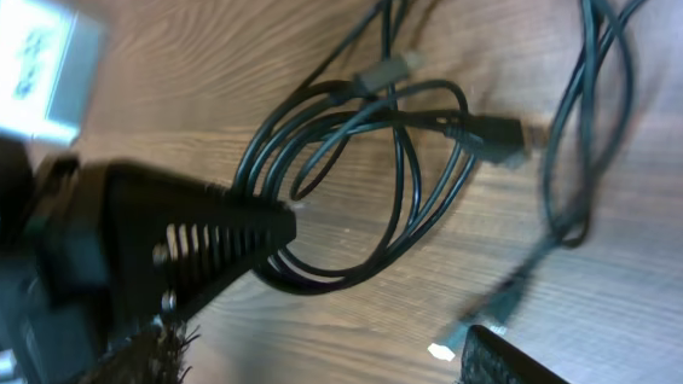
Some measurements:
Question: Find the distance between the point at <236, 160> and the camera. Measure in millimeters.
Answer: 384 mm

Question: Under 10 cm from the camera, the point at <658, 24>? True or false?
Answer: false

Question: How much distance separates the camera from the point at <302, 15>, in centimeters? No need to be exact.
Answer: 30 cm

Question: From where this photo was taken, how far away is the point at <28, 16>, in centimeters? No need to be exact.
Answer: 10 cm

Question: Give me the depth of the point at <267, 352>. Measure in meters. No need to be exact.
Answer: 0.41 m

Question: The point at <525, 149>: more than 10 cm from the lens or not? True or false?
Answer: true

